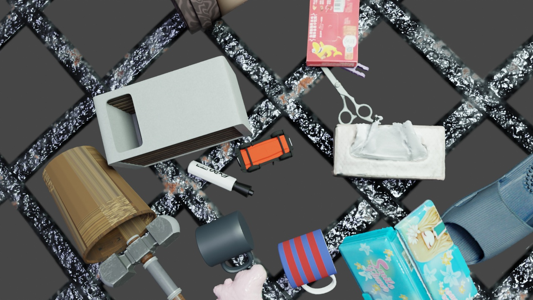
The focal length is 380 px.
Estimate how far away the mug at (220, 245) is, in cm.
65.7
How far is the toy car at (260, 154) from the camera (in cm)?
67.1
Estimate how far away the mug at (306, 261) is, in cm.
63.7
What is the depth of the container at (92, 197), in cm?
66.1
